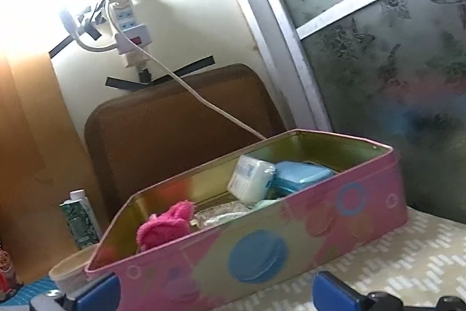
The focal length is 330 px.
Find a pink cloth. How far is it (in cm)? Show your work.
Position in the image: (164, 227)
Edge pixels: (136, 240), (193, 213)
Apparent span = √((193 − 136)² + (240 − 213)²) = 63 px
Real span ≈ 8.1 cm
Depth = focal length × real span ÷ apparent span = 330 × 8.1 ÷ 63 = 42.4 cm
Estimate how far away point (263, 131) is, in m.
0.618
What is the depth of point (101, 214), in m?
0.641
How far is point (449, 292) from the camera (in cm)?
17.5
